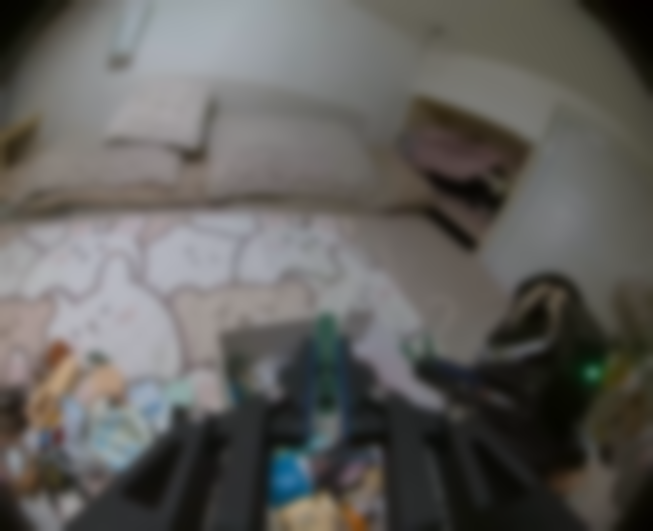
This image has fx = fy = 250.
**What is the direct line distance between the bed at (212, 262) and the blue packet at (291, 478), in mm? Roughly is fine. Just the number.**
478

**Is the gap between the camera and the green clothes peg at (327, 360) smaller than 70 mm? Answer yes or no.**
No.

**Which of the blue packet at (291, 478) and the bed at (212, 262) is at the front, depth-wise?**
blue packet

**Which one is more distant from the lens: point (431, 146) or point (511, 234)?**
point (431, 146)

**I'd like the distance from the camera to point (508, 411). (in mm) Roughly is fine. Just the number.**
129

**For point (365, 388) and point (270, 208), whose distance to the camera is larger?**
point (270, 208)

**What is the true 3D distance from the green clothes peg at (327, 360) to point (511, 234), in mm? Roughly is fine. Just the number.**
1089

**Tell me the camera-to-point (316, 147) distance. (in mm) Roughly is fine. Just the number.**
886

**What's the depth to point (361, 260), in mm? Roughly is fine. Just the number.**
722

